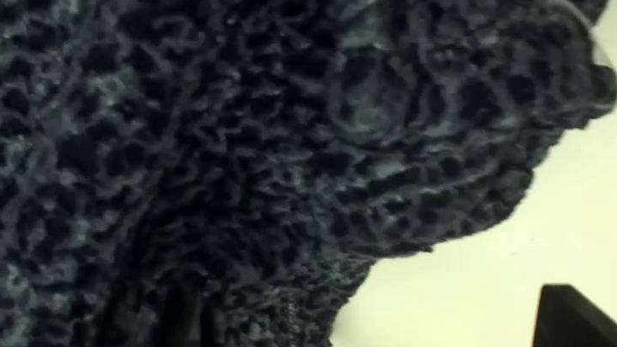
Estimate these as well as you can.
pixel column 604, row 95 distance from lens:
24.3 centimeters.
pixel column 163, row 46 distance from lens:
16.8 centimeters.
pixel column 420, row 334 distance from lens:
38.6 centimeters.
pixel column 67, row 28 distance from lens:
20.1 centimeters.
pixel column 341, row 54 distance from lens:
19.7 centimeters.
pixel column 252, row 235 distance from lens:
24.3 centimeters.
